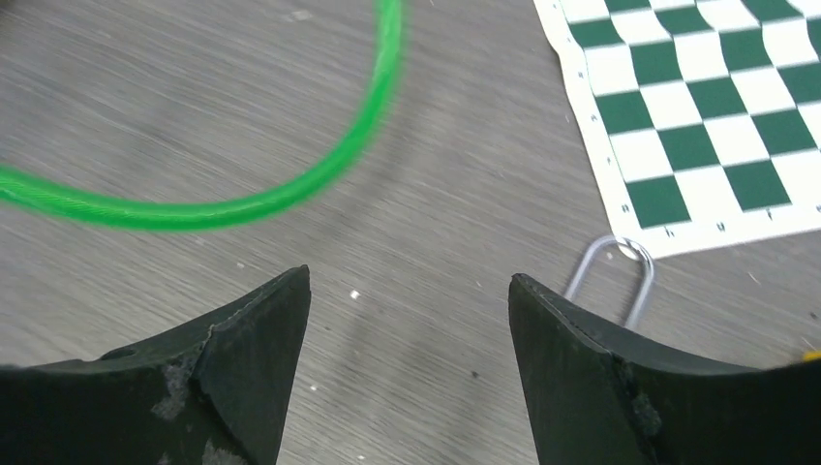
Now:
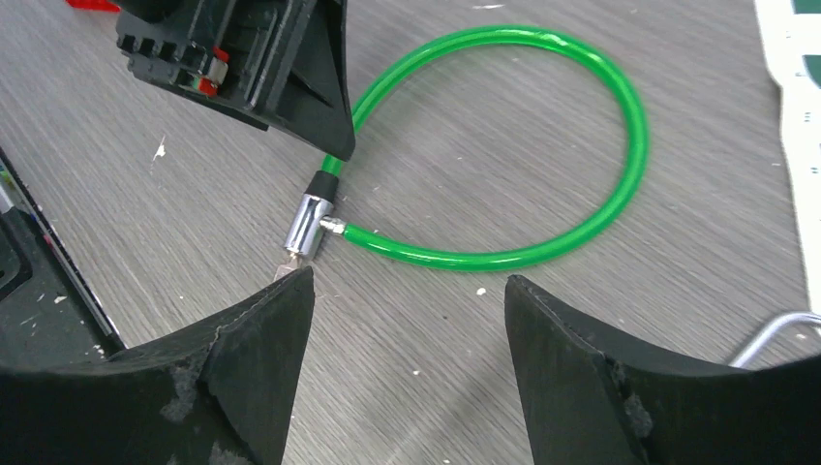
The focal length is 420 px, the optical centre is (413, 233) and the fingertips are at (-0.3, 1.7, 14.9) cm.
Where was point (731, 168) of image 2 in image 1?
[536, 130]
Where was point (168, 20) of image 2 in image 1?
out of view
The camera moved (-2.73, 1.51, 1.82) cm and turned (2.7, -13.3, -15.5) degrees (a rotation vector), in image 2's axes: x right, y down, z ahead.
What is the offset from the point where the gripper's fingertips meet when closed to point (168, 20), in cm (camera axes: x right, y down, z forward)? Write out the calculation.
Same point in image 1: out of view, so can't triangulate
Estimated depth ≈ 17.6 cm
Right of the camera ≈ -10.4 cm
Down from the camera ≈ -9.0 cm
Offset = (right, down, depth) − fingertips = (-10.4, -9.0, 17.6) − (-0.3, 1.7, 14.9) = (-10.1, -10.7, 2.7) cm
Between the fingers? no
